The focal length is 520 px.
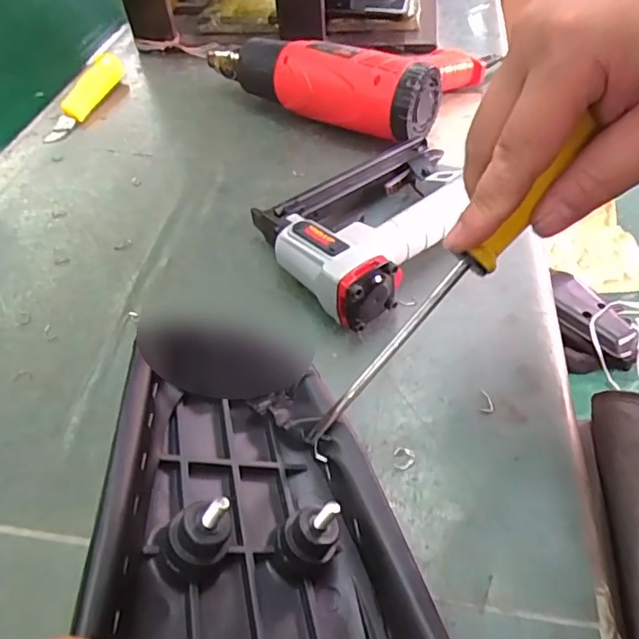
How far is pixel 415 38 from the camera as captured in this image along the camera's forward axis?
662 millimetres

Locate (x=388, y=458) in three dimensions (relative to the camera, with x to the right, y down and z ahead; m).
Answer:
(0.039, 0.079, 0.299)

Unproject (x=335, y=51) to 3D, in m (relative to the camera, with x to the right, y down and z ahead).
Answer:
(0.016, -0.258, 0.505)

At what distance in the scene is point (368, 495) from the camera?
0.247m

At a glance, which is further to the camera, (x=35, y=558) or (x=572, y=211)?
(x=35, y=558)

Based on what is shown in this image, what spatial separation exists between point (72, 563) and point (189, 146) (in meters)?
0.411

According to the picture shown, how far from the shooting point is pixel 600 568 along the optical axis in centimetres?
26.1

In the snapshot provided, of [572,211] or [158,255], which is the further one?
[158,255]

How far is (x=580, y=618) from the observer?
0.247 metres

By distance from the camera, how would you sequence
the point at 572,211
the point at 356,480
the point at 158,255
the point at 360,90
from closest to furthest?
the point at 572,211 < the point at 356,480 < the point at 158,255 < the point at 360,90

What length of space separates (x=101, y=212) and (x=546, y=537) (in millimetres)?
428

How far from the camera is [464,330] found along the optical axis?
1.181 feet

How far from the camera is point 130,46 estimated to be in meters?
0.701

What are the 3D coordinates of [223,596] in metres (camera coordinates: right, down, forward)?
(-0.037, 0.106, 0.201)

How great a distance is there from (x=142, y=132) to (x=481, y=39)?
46.0 cm

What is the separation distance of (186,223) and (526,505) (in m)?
0.340

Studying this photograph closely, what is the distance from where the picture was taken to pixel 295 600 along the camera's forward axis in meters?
0.216

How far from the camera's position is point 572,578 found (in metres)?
0.259

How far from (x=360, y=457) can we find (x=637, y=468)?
0.222 m

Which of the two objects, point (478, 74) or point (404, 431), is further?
point (478, 74)

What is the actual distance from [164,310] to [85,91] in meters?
0.368

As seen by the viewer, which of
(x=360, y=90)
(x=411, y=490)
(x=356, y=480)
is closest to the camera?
(x=356, y=480)

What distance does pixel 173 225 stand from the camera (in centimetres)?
45.4
